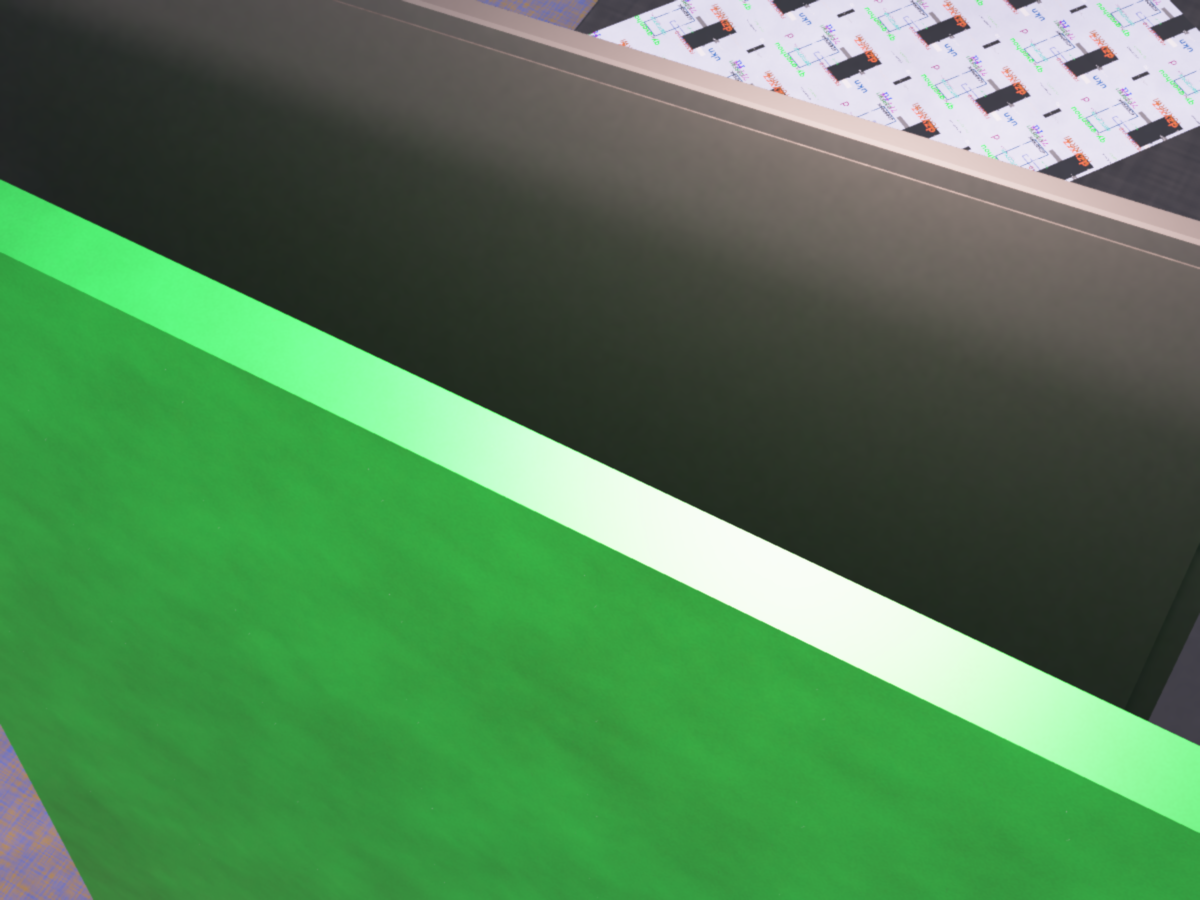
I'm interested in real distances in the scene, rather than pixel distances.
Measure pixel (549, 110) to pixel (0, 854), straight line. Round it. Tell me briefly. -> That's roughly 138 centimeters.
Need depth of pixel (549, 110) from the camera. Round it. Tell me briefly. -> Roughly 60 centimeters.
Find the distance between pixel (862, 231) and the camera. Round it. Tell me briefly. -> About 59 centimeters.
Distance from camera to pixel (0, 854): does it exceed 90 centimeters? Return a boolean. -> True
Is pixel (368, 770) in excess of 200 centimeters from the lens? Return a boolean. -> False
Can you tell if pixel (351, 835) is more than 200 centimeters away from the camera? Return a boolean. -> False
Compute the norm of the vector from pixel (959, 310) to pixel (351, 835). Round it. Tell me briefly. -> Somewhere around 32 centimeters.
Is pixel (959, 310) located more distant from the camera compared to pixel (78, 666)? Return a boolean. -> False
